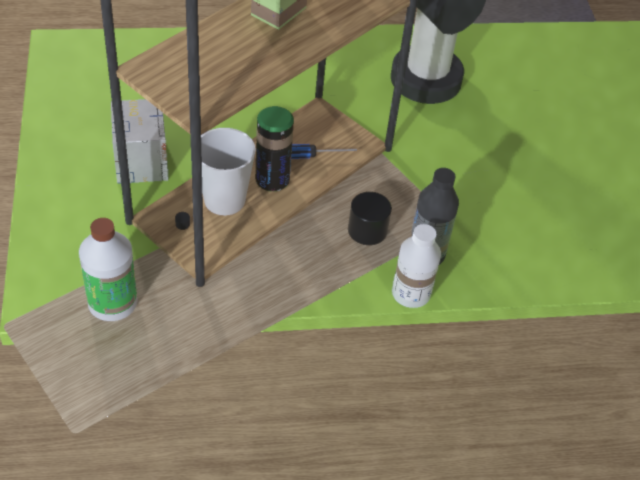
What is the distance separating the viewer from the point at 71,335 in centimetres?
138.6

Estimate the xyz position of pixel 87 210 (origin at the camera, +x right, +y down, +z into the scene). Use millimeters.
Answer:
(-345, -44, 1530)

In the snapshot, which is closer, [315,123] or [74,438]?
[315,123]

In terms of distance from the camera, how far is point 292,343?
8.327 ft

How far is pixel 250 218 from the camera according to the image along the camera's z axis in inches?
60.26

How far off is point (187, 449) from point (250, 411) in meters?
0.173

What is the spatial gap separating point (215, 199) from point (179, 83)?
0.254 meters

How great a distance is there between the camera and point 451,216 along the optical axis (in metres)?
1.428

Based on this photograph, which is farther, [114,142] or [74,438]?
[74,438]

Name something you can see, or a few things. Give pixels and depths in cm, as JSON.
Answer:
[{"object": "cylinder", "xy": [369, 218], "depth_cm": 148.6}, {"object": "can", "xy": [274, 148], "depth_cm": 149.2}]

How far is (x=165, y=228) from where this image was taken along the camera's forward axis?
4.944 feet

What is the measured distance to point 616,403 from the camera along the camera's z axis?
8.177ft

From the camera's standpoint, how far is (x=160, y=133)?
1521 mm

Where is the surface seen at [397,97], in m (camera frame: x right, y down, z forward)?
(0.117, -0.216, 1.564)

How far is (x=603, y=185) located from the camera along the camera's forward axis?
5.378 feet

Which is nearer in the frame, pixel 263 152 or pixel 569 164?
pixel 263 152

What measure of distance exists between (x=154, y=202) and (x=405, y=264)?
399 mm

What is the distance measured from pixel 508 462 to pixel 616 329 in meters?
0.506
